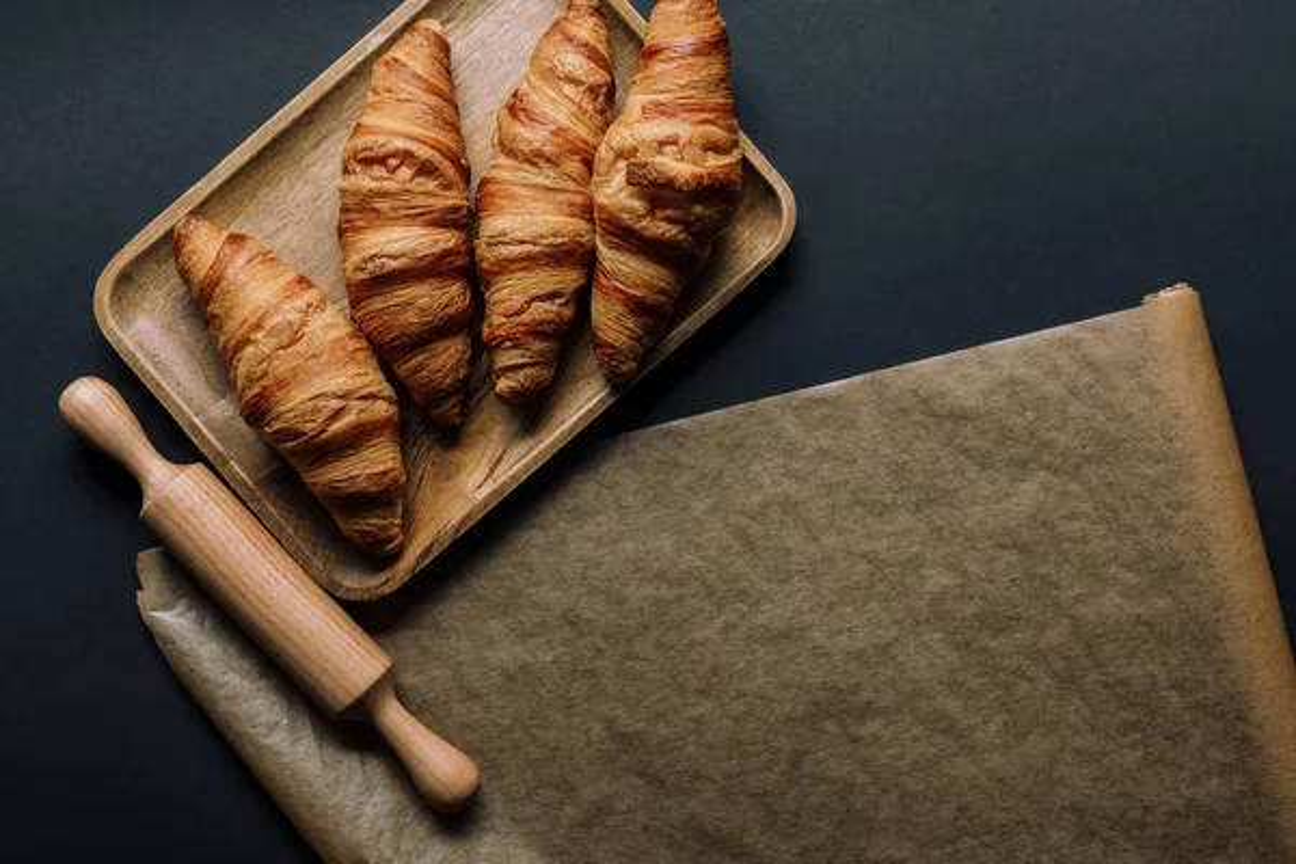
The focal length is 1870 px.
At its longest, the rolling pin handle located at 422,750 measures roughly 6.1cm.
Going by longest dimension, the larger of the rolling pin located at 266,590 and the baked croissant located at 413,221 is the rolling pin.
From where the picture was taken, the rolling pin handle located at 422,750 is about 78.0cm away.
